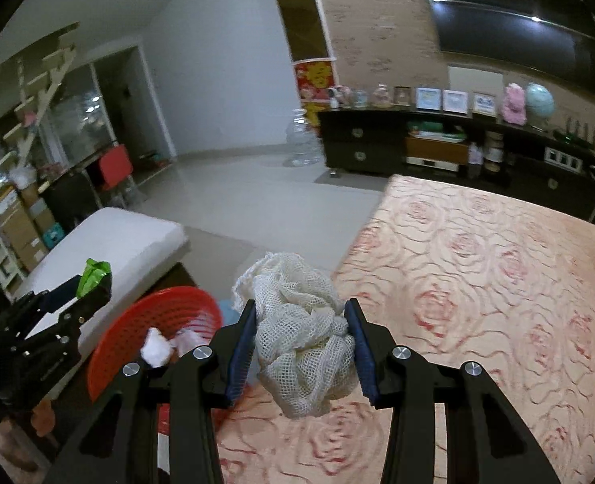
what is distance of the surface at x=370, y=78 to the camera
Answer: It's about 1373 mm away.
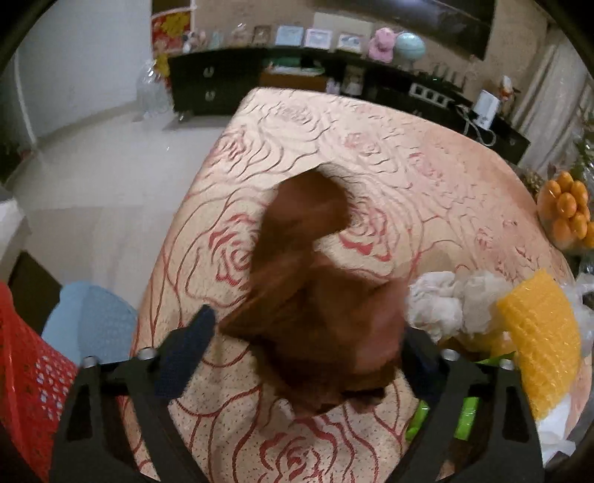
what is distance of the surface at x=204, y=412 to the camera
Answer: It's about 94 mm away.
